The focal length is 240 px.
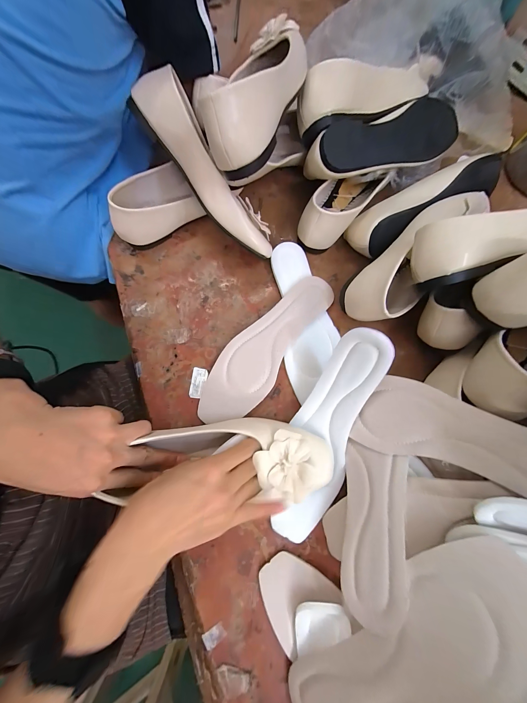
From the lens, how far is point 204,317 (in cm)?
34.7

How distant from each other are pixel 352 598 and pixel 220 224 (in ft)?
1.395

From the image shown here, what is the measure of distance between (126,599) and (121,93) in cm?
52.5

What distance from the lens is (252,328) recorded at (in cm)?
32.9

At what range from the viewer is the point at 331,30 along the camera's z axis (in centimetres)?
40.2

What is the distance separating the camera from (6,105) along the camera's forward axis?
25.9cm

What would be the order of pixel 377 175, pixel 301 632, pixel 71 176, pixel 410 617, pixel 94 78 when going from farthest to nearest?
1. pixel 377 175
2. pixel 71 176
3. pixel 94 78
4. pixel 301 632
5. pixel 410 617

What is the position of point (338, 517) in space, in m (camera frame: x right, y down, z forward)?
(0.087, 0.194, 0.282)

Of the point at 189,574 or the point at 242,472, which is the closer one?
the point at 242,472

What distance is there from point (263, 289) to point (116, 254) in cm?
22.8

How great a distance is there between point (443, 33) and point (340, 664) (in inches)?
30.67

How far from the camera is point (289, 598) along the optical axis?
25.9cm

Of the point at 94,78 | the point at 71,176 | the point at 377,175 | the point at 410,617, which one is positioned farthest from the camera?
the point at 377,175

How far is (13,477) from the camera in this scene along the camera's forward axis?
18.9 cm

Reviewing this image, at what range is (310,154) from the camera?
0.334 metres

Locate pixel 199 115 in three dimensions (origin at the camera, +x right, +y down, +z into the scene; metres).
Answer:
(-0.093, -0.343, 0.351)

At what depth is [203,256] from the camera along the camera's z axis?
0.374 metres

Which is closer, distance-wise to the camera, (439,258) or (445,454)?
(445,454)

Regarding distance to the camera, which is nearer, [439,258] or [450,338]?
[439,258]

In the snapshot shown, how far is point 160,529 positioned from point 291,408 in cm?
18.3

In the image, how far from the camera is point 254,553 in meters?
0.275

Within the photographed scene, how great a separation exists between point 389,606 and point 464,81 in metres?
0.695

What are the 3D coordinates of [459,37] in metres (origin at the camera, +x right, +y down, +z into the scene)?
(0.284, -0.454, 0.350)
